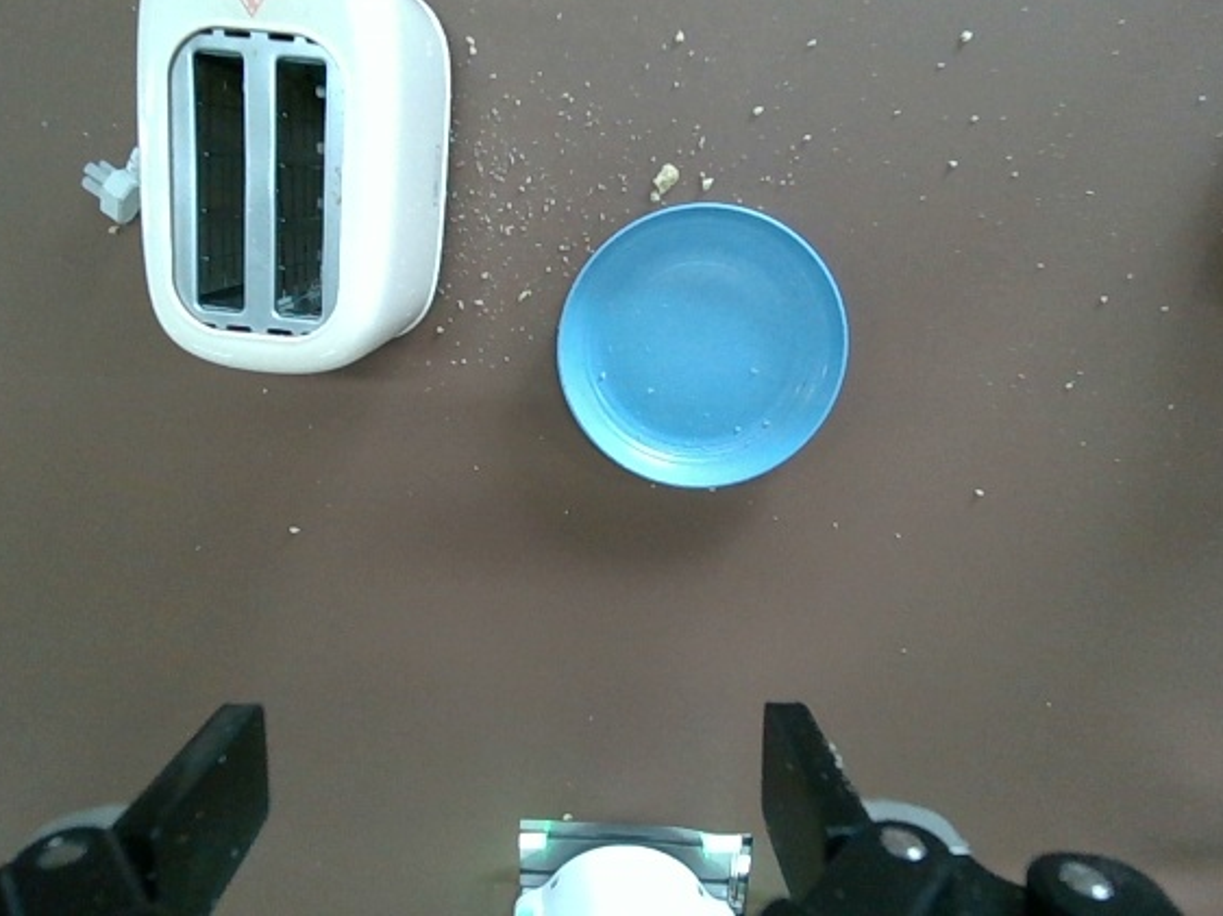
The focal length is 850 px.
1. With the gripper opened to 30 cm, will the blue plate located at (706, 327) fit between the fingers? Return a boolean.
true
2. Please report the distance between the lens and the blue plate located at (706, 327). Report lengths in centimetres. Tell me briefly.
Roughly 59.0 cm from the viewpoint.
